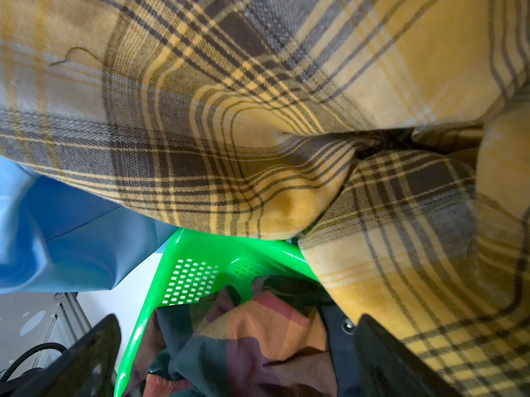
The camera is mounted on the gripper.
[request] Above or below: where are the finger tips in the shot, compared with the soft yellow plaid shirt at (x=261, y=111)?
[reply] below
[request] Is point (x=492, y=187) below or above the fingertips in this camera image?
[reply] above
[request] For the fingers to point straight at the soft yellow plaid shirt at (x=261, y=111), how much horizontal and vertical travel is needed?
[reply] right by 0.7 inches; up by 2.3 inches
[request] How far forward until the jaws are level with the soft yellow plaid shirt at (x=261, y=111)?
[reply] 4.6 inches
